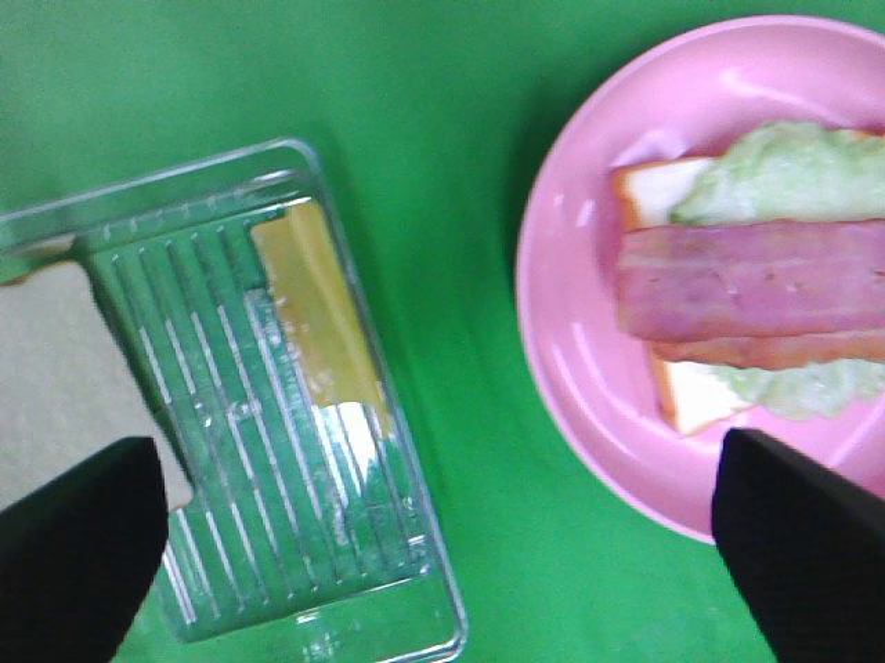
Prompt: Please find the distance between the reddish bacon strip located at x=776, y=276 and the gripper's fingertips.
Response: about 0.196 m

